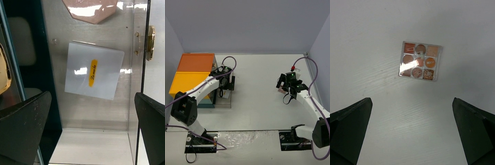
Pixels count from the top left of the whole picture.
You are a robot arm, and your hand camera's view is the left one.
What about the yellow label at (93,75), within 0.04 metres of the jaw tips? no
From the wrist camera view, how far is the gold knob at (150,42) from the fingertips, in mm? About 82 millimetres.
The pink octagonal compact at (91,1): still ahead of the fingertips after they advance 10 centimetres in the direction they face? no
